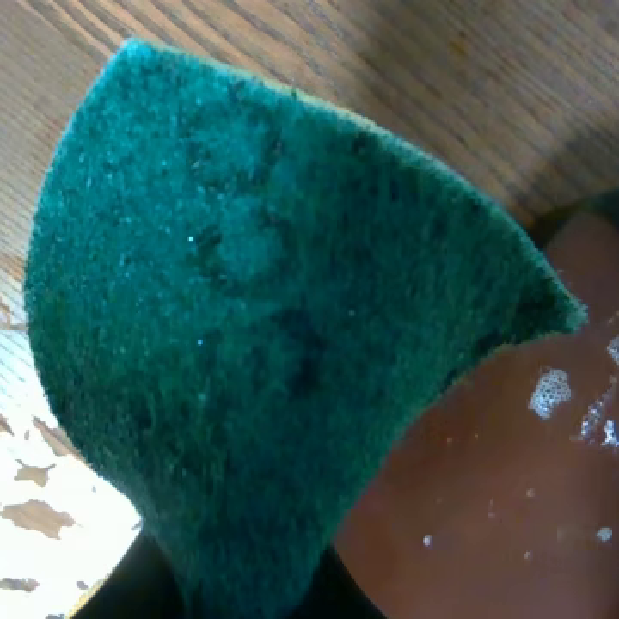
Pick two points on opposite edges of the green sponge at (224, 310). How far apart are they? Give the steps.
Actual span: about 5.5 cm
Opposite edges: (82, 451), (398, 139)
Span in the image = sqrt((398 - 82)^2 + (451 - 139)^2) = 444 px
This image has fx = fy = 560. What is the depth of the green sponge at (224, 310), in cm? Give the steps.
Depth = focal length * actual span / span in the image = 560 * 5.5 / 444 = 6.9 cm
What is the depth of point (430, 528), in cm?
28.2
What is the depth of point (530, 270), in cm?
6.8
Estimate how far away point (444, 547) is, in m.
0.283
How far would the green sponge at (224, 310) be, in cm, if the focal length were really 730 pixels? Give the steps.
Depth = focal length * actual span / span in the image = 730 * 5.5 / 444 = 9.0 cm
